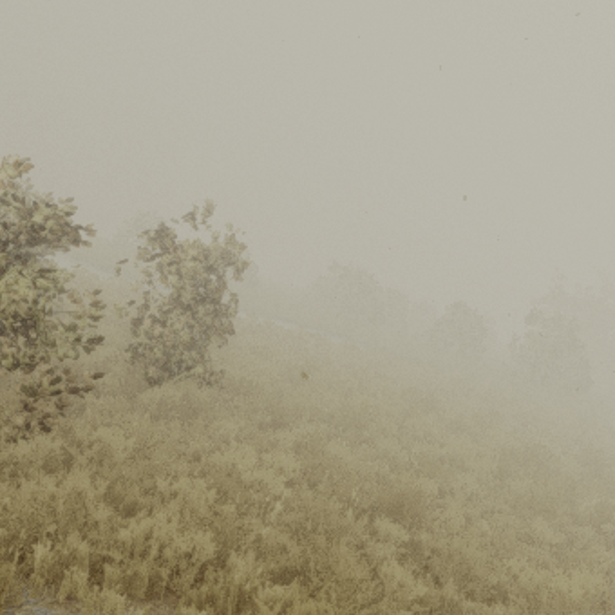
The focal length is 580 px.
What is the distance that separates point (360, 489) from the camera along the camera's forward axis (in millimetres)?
7453

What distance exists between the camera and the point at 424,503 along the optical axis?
7388 mm

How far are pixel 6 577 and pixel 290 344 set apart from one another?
1279 centimetres

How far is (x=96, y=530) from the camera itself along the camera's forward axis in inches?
203

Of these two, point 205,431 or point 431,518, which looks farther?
point 205,431

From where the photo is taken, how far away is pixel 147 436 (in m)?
7.22

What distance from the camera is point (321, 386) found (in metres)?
12.9

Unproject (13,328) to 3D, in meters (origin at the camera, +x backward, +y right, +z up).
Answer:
(-6.38, -2.94, -0.24)

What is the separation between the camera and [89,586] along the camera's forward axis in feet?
15.8

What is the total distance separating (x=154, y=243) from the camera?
31.5 ft

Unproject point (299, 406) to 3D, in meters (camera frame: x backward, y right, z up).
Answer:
(-10.22, -0.08, -1.77)

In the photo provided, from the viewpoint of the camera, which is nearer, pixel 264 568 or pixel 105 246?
pixel 264 568

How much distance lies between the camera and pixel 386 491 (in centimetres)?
697

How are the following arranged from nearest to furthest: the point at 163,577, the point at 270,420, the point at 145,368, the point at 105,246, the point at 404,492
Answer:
the point at 163,577
the point at 404,492
the point at 145,368
the point at 270,420
the point at 105,246

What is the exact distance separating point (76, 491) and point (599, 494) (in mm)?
8896

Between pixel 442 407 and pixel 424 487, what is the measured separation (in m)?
6.93

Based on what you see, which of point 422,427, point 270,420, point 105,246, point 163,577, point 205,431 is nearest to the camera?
point 163,577

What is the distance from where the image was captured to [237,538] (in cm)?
572

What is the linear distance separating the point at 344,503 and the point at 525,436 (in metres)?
8.27

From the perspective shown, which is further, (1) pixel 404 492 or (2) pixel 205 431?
(2) pixel 205 431

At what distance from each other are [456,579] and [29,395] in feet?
16.0

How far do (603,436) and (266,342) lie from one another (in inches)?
407
